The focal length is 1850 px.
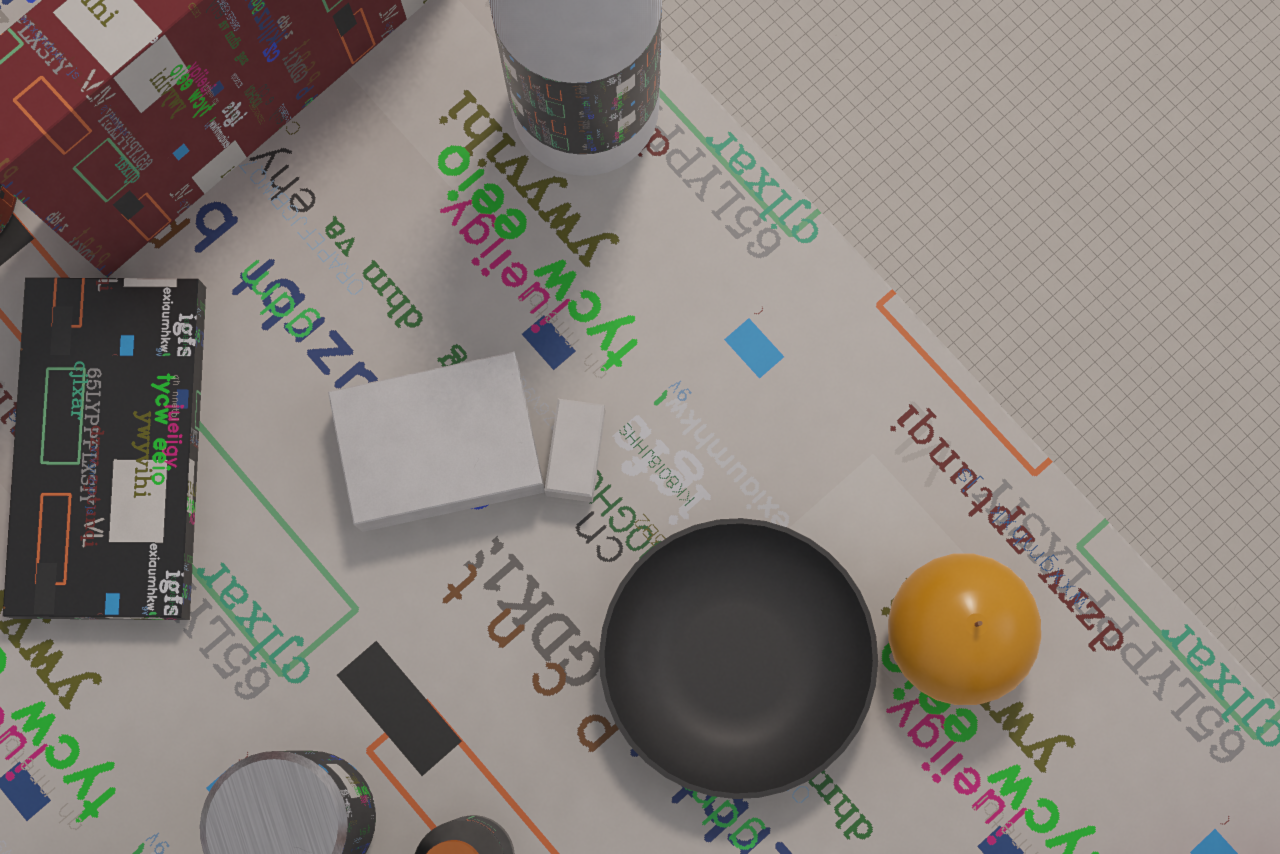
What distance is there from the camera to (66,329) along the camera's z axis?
3.471 feet

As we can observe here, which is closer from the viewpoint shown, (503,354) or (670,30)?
(503,354)

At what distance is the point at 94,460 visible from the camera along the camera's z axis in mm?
1045

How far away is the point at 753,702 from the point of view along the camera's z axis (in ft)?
3.41

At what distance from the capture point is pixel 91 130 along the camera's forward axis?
92.9cm

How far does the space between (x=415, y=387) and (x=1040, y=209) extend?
1.01 m

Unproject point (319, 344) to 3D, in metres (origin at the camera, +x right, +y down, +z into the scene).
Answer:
(-0.186, -0.048, 1.078)

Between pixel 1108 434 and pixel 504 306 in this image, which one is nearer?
pixel 504 306

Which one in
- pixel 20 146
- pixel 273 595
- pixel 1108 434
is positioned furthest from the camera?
pixel 1108 434

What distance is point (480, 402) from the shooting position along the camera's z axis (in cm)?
103.6

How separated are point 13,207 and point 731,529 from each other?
46.1 centimetres

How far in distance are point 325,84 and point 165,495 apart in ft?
0.85

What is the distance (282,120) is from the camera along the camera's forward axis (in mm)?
1093

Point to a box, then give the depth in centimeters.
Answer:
[105, 449], 104.6 centimeters

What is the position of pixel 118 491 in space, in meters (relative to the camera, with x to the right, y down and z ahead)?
(-0.293, 0.036, 1.042)

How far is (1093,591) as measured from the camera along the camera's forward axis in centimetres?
105.3

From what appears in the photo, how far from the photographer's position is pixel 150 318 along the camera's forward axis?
1.06m

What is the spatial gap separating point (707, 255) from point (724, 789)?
308 millimetres
